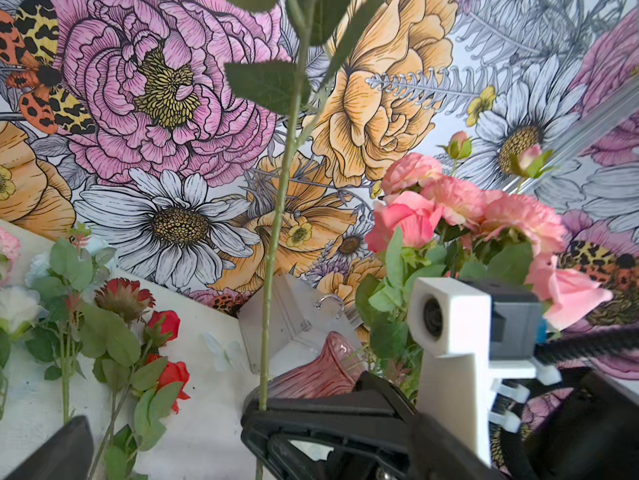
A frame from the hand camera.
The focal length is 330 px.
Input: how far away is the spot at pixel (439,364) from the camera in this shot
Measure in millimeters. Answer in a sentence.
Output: As far as I can tell, the spot at pixel (439,364) is 185mm from the camera.
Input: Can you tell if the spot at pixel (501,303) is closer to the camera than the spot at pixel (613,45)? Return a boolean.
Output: true
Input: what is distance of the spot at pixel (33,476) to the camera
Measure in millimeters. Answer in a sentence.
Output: From the lens, the spot at pixel (33,476) is about 60mm away.
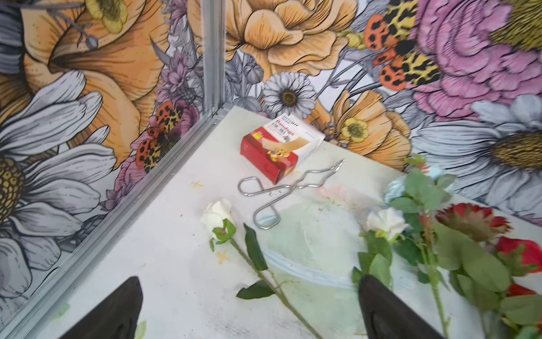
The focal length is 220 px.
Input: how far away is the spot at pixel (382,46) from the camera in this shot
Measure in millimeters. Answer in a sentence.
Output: As far as I can tell, the spot at pixel (382,46) is 399mm from the camera.
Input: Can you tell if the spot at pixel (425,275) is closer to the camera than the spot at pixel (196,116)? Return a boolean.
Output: true
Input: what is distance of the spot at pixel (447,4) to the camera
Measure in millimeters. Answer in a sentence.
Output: From the lens, the spot at pixel (447,4) is about 341mm away.
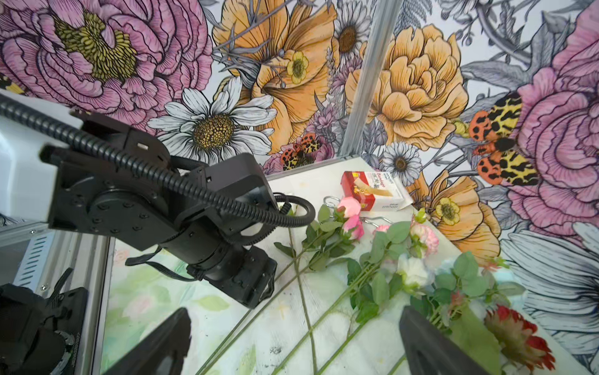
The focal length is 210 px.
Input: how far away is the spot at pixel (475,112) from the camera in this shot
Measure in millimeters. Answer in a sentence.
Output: As far as I can tell, the spot at pixel (475,112) is 410mm from the camera.
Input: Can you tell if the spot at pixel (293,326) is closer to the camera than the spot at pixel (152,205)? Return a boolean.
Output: false
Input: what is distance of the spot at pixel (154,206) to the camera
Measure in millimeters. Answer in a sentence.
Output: From the lens, the spot at pixel (154,206) is about 160mm away.
